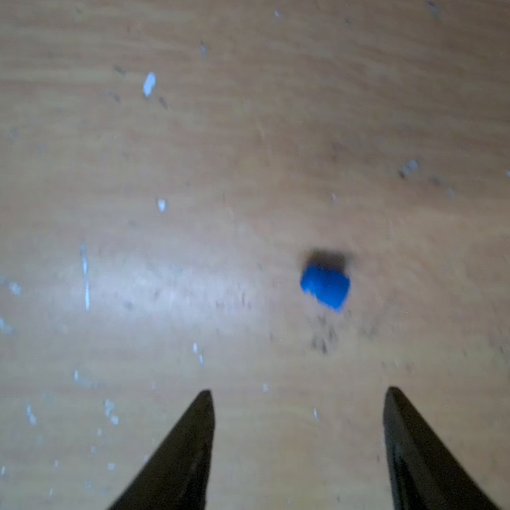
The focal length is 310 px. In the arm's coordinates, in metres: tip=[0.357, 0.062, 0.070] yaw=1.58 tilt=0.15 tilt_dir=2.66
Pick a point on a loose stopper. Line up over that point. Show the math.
Loose stopper: pixel (324, 285)
Spot straight below the gripper: (285, 296)
Error right in the picture ≈ 0.017 m
Error up in the picture ≈ 0.012 m
Picture right, in the arm's axes = (cos(yaw), sin(yaw)) = (cos(1.58), sin(1.58)) = (-0.009, 1.000)
Picture up, in the arm's axes = (-sin(yaw), cos(yaw)) = (-1.000, -0.009)
Move = error right * picture right + error up * picture up = 0.017 * (-0.009, 1.000) + 0.012 * (-1.000, -0.009) = (-0.012, 0.017) m
Goal = tip + move = (0.357, 0.062) + (-0.012, 0.017) = (0.345, 0.079) m
Distance to move = sqrt((-0.012)^2 + 0.017^2) = 0.021 m
Lined up already (within 0.02 m)? 0.021 >= 0.02, so no
